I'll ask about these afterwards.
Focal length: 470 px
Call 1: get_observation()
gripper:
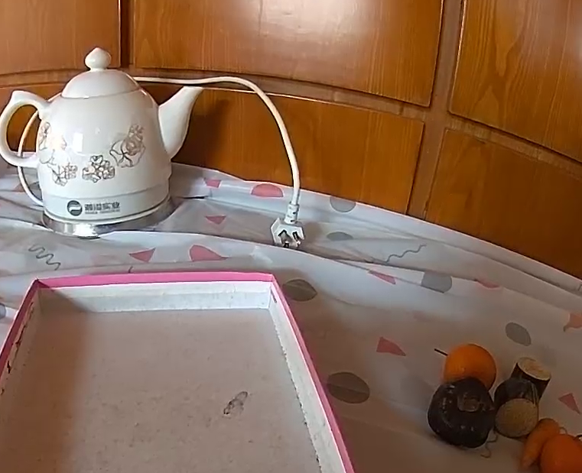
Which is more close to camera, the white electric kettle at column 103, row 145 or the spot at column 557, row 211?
The white electric kettle at column 103, row 145.

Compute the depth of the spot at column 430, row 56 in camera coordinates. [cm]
49.5 cm.

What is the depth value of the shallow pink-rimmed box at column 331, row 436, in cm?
22.7 cm.

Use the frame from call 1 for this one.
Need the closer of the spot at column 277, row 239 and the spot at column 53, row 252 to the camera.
The spot at column 53, row 252.

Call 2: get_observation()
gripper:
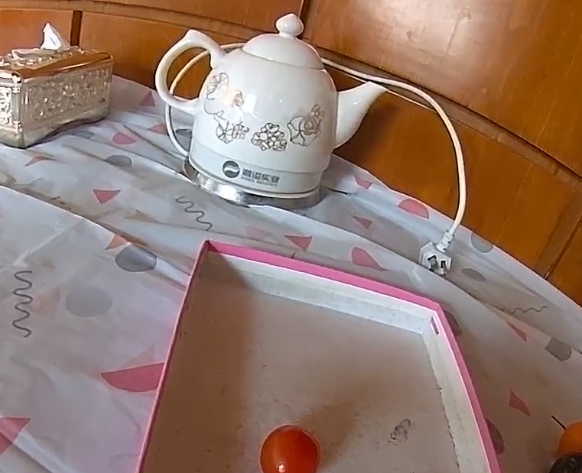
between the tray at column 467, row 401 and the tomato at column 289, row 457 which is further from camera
The tray.

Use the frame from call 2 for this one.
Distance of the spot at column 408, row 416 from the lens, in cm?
27.3 cm.

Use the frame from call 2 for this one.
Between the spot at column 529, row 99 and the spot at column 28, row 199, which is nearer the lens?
The spot at column 28, row 199.

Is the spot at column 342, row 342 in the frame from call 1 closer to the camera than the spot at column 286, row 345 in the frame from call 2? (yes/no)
No.

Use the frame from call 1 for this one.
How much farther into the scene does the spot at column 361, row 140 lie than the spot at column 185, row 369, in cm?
26.1 cm.

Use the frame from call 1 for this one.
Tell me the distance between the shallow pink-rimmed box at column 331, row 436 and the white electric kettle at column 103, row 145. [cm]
35.1 cm.

